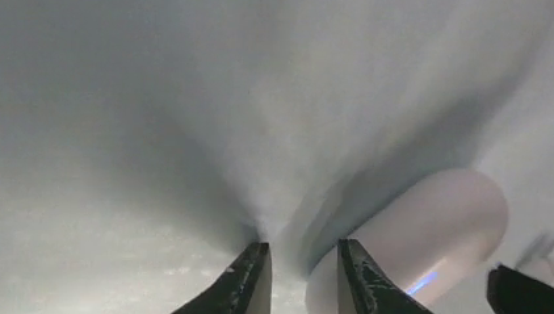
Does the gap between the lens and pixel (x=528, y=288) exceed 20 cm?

No

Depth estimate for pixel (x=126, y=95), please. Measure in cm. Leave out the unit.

9.7

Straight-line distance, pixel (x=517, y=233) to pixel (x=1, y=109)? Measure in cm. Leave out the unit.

20.4

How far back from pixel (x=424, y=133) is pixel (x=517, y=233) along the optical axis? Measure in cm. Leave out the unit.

8.2

